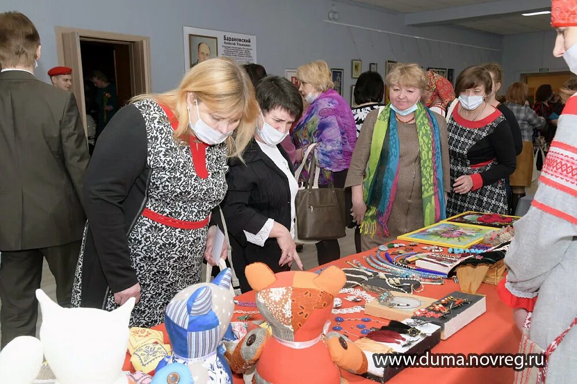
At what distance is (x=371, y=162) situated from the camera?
8.12 ft

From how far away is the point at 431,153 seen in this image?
2.36 meters

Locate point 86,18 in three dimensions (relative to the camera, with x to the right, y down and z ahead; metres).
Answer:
(-1.95, -1.68, 4.63)

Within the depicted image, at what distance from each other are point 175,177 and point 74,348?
77 cm

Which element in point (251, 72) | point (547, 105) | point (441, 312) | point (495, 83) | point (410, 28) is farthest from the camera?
point (410, 28)

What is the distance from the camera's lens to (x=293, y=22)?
682 cm

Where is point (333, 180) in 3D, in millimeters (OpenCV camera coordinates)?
(329, -82, 3496)

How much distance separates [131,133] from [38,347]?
76 cm

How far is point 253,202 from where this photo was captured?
1.89 meters

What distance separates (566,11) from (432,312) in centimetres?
79

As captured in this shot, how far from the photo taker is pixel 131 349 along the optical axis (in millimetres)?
1088

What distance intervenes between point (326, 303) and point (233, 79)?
772 mm

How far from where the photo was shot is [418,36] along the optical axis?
369 inches

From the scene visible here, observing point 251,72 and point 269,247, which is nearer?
point 269,247

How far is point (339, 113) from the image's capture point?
3.39 metres

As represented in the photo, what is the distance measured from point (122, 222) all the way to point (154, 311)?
0.36 meters

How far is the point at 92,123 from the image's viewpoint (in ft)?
17.9

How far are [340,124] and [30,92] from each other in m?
1.97

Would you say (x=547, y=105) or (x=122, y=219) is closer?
(x=122, y=219)

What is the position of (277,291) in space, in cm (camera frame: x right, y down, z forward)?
(-2, 19, 93)

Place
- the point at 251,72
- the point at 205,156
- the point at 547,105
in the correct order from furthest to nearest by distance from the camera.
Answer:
1. the point at 547,105
2. the point at 251,72
3. the point at 205,156

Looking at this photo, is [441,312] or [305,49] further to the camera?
[305,49]

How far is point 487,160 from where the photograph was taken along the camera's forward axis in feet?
8.83
